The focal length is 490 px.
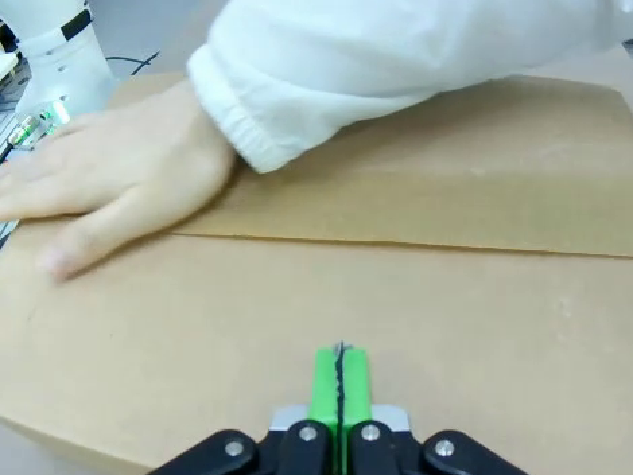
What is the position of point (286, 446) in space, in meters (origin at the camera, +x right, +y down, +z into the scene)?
(-0.007, 0.046, 0.100)

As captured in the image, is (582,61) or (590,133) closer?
(590,133)

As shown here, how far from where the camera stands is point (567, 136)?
240 millimetres

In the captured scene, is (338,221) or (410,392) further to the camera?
(338,221)

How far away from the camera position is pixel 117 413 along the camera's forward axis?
0.163 meters

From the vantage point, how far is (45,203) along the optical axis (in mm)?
218

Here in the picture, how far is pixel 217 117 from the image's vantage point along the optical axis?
19.9cm

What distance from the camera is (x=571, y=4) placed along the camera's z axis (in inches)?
6.98

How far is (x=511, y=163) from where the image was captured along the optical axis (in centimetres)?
23.0

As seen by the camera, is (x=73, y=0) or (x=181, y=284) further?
(x=73, y=0)

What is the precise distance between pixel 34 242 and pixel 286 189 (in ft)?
0.444

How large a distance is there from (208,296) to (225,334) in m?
0.020

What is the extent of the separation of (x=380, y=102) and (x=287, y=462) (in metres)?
0.157

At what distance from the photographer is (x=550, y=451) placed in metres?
0.137

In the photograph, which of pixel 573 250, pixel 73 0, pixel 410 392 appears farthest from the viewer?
pixel 73 0

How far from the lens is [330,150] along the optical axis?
0.248 m

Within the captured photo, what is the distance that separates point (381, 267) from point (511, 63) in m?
0.115

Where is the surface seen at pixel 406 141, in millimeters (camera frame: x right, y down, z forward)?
(47, -50, 246)

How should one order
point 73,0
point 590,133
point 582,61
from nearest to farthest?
point 590,133 < point 582,61 < point 73,0

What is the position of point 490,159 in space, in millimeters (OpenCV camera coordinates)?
(89, -40, 232)

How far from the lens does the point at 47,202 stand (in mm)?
218

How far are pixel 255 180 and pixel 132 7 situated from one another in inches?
132.18
